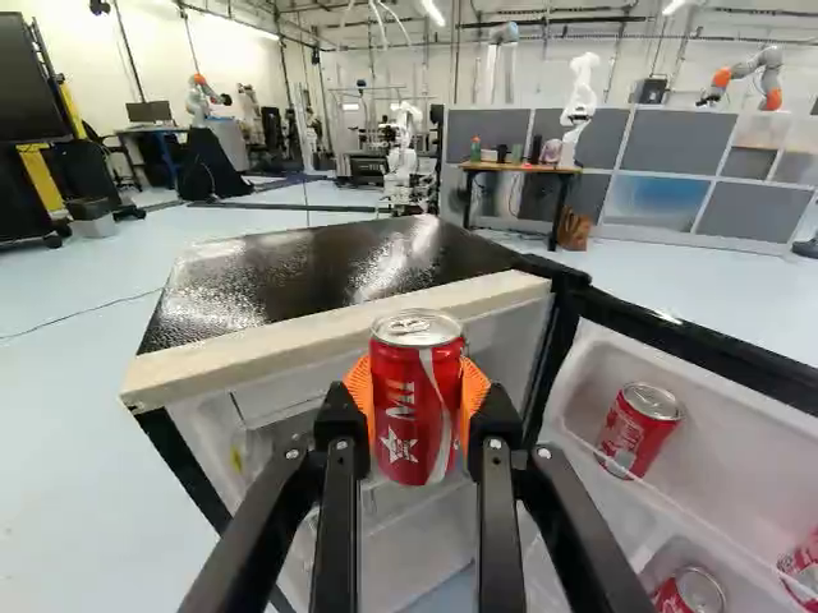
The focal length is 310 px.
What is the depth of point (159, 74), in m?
5.239
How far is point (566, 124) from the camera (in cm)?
238.4
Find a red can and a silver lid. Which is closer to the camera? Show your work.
Red can: pixel (416, 345), depth ≈ 17.0 cm
Silver lid: pixel (648, 399), depth ≈ 31.7 cm
Compare the depths: 17.0 < 31.7
Answer: red can
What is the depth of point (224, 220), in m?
3.728
